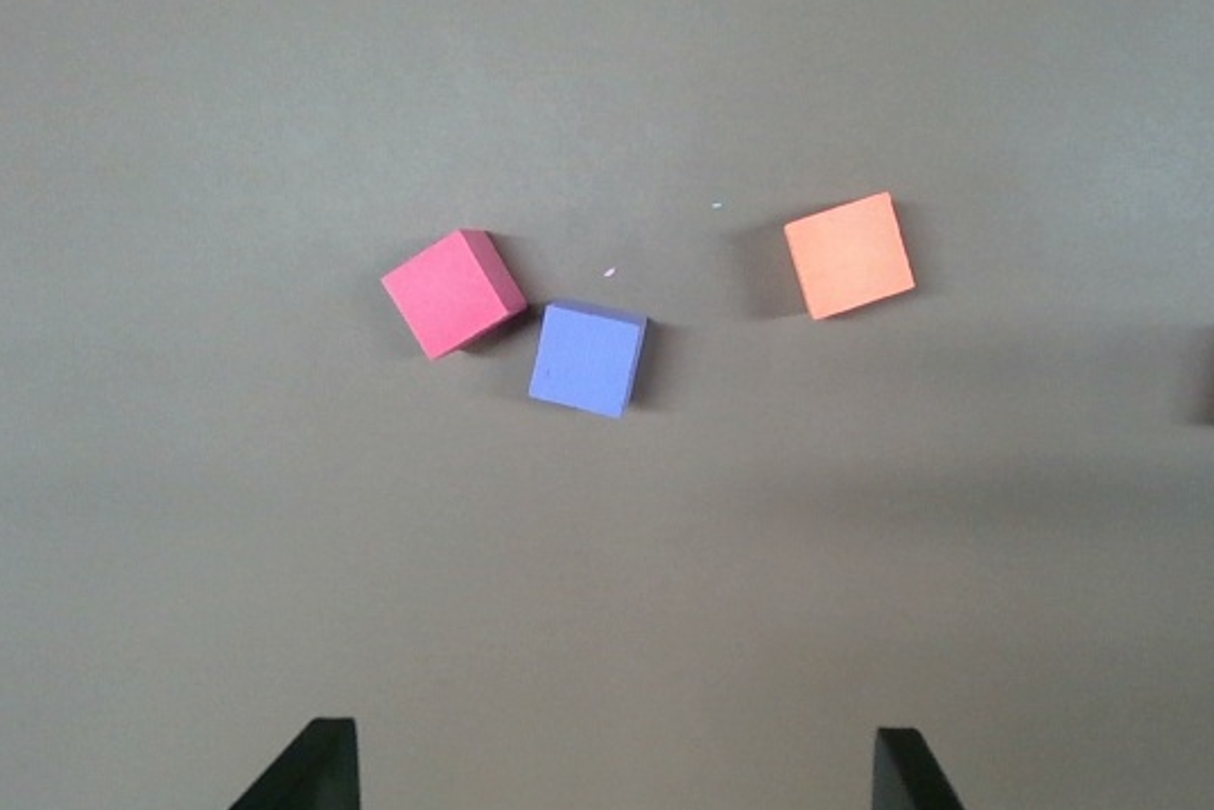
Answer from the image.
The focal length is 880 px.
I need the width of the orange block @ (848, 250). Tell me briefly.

To grasp the orange block @ (848, 250), the gripper must open about 6.5 centimeters.

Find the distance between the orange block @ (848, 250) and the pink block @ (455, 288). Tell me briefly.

The distance from the orange block @ (848, 250) to the pink block @ (455, 288) is 24.1 centimeters.

